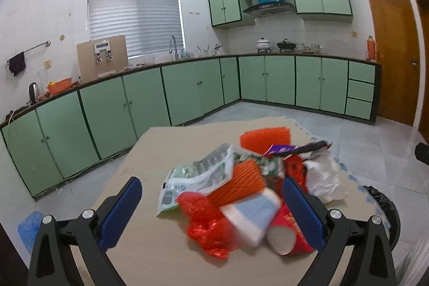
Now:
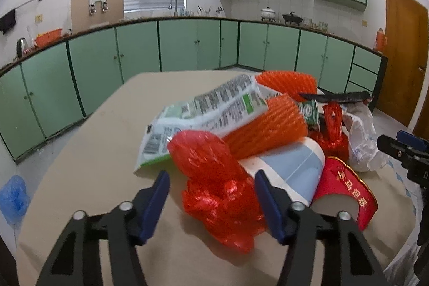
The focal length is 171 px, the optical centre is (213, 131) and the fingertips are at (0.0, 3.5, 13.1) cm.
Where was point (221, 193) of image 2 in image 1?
[207, 227]
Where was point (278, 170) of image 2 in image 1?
[244, 211]
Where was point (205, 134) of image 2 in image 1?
[197, 194]
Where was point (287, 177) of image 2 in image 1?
[249, 215]
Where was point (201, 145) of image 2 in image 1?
[194, 201]
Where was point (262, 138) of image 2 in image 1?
[233, 193]
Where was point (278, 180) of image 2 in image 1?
[243, 217]
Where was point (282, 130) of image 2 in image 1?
[245, 187]
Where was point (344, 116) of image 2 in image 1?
[303, 164]
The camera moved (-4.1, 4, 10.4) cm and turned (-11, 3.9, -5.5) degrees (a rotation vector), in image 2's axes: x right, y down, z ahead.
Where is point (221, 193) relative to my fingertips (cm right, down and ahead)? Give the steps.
Same point in image 1: (207, 227)
Lens distortion: large, but it mostly cancels out here
With the camera's turn undone = (207, 227) rotated by (11, -3.9, 5.5) degrees = (189, 187)
Shift in x = 189 - 221 = -32 px
Pixels from centre = 189 - 213 = -24 px
Depth = (focal length * move right - pixels from centre * move ahead) / shift = (171 * (-4.1) - (-24) * 10.4) / (-32) = (-701.1 - (-249.6)) / (-32) = -451.5 / (-32) = 14.1 cm
Right of the camera: about 0.7 cm
Down from the camera: about 5.4 cm
From the fingertips = (right, down, depth) - fingertips = (0.7, 5.4, 14.1) - (0.0, 3.5, 13.1) = (0.7, 1.9, 1.0) cm
Between the fingers? no
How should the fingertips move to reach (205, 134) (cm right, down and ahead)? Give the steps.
Same point in image 1: (197, 194)
Lens distortion: too large to triangulate
Estimated depth: about 15.0 cm
Right of the camera = (x - centre x) * depth / focal length = (205 - 213) * 15.0 / 171 = -0.7 cm
Down from the camera = (y - centre y) * depth / focal length = (134 - 131) * 15.0 / 171 = 0.3 cm
From the fingertips = (right, down, depth) - fingertips = (-0.7, 0.3, 15.0) - (0.0, 3.5, 13.1) = (-0.7, -3.2, 1.9) cm
Between the fingers? no
